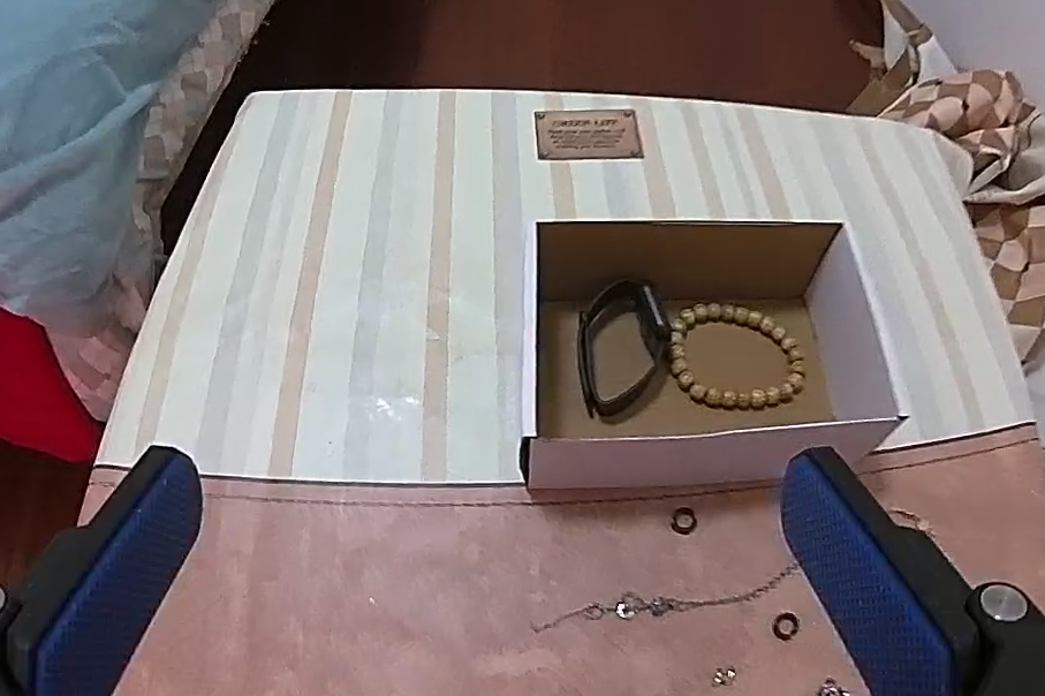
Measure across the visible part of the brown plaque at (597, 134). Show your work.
Real span ≈ 7.4 cm
Endpoints: (536, 136), (639, 133)
Span in pixels = √((639 − 536)² + (136 − 133)²) = 103 px
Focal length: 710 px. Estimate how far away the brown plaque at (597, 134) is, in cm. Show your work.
Depth = focal length × real span / span in pixels = 710 × 7.4 / 103 = 51.0 cm
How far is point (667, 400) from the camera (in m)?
0.367
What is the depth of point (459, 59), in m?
1.277
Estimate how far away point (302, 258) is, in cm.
43.8
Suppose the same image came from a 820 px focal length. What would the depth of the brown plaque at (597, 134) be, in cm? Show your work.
Depth = focal length × real span / span in pixels = 820 × 7.4 / 103 = 58.9 cm
